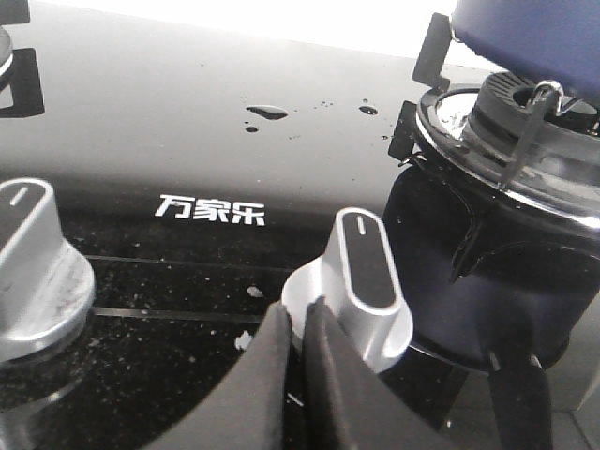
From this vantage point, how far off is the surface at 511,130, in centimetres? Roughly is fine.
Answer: 27cm
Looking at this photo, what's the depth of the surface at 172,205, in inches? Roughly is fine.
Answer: 8in
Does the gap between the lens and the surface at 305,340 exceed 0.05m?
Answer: Yes
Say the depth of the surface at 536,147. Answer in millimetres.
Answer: 259mm
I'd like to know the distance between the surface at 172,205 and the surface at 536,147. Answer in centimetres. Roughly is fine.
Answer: 20cm
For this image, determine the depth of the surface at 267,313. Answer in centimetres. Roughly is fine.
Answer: 10cm
